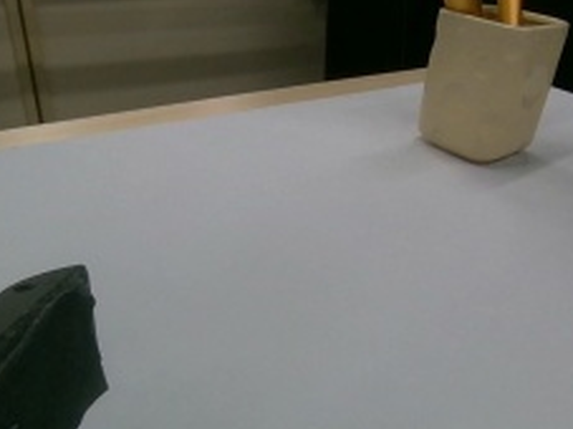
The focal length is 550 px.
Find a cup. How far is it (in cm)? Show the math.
Position in the image: (493, 61)
Opposite edges: (469, 157), (502, 27)
Span in the image = √((502 - 469)² + (157 - 27)²) = 134 px
True span ≈ 9.9 cm
Distance = focal length · true span / span in the image = 550 · 9.9 / 134 = 40.6 cm
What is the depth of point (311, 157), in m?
0.434
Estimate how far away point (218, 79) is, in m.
1.740
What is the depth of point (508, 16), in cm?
41.3
